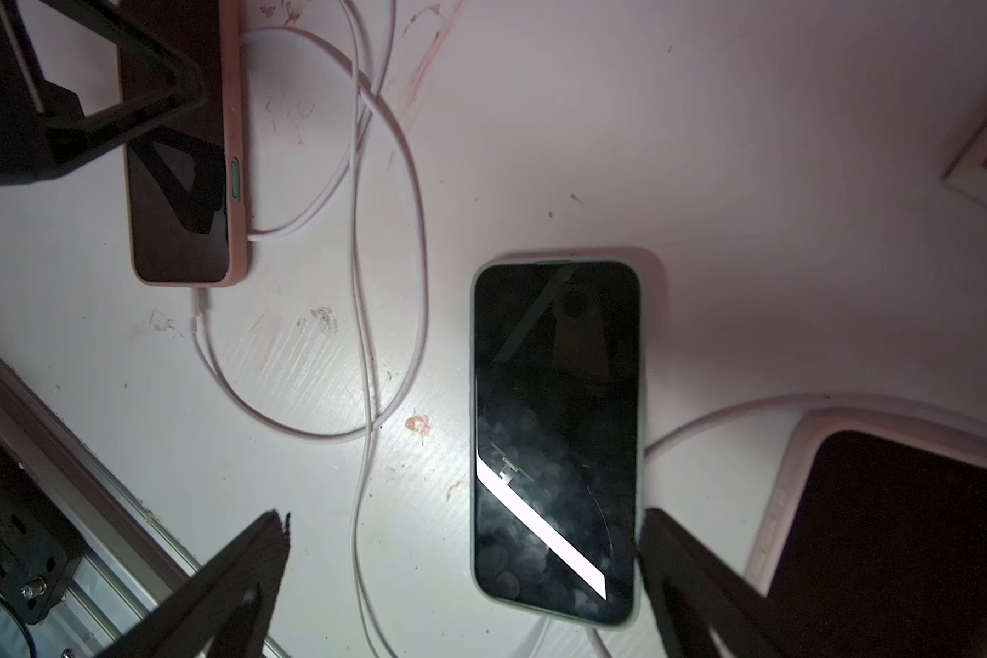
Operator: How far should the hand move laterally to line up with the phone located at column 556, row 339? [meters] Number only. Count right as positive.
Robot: +0.042
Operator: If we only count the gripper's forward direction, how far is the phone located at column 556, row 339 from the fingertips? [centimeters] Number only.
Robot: 7.8
